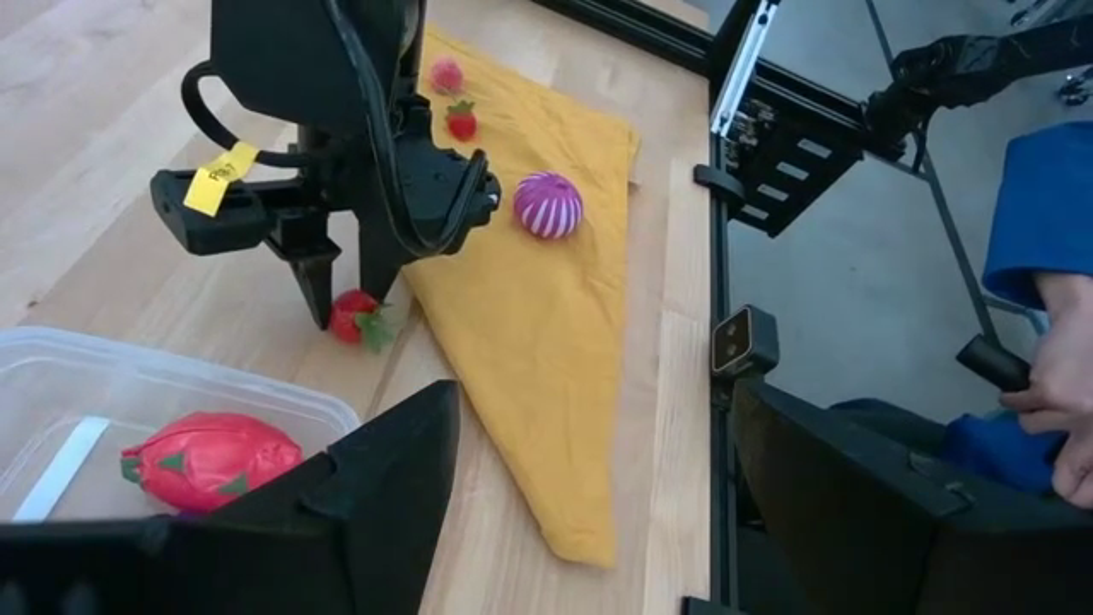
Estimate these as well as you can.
Not the length, the width: how wide is the red toy strawberry seen at 359,325?
My estimate is 0.030 meters.
Can u tell how long the red toy strawberry seen at 359,325 is
Looks like 0.044 meters.
